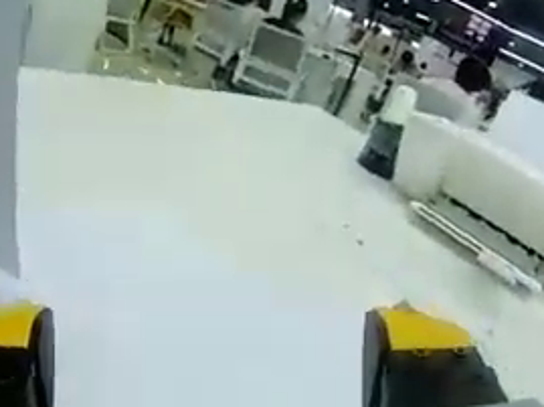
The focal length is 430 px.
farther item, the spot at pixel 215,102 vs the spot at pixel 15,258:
the spot at pixel 215,102
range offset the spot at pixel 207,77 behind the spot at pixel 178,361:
365.1 cm
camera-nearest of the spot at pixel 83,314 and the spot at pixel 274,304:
the spot at pixel 83,314
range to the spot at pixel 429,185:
71.9 cm
